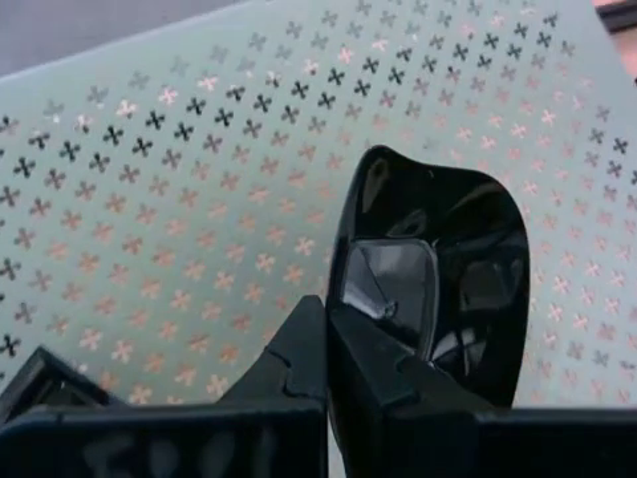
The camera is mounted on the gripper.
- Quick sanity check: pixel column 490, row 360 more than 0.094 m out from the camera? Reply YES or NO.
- YES
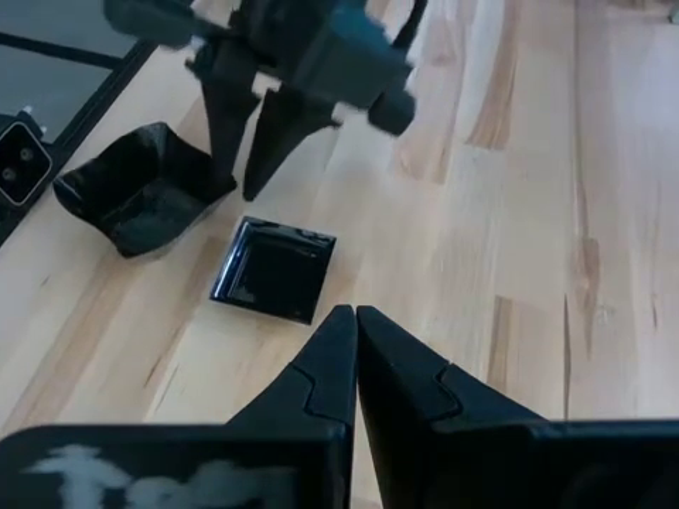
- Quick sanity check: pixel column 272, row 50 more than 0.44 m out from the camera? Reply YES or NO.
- NO
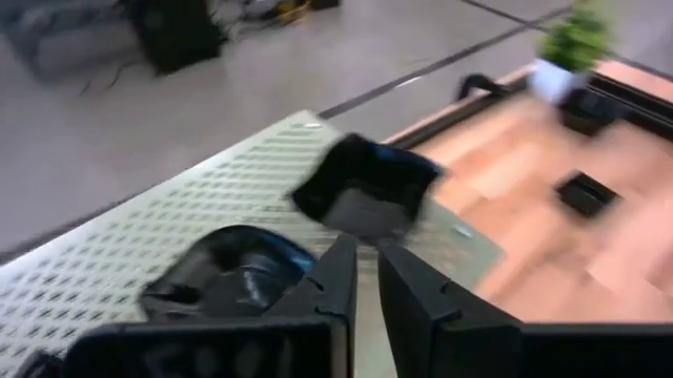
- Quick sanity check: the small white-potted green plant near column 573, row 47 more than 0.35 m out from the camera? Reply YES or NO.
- YES
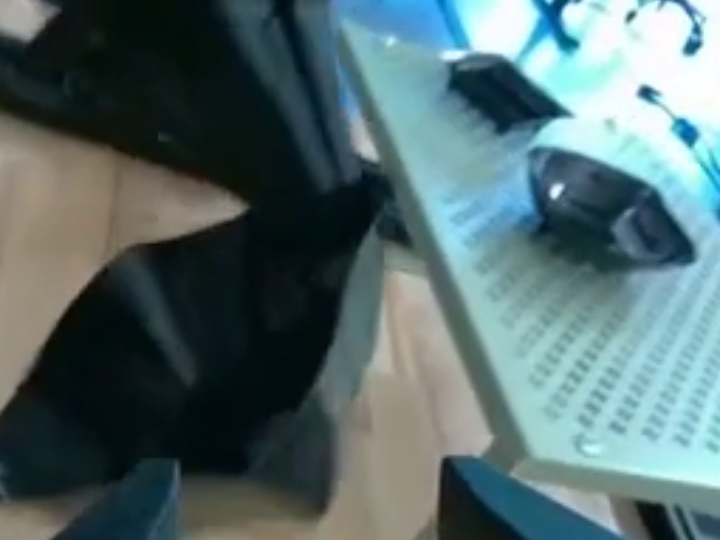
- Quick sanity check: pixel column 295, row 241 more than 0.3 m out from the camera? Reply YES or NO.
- NO
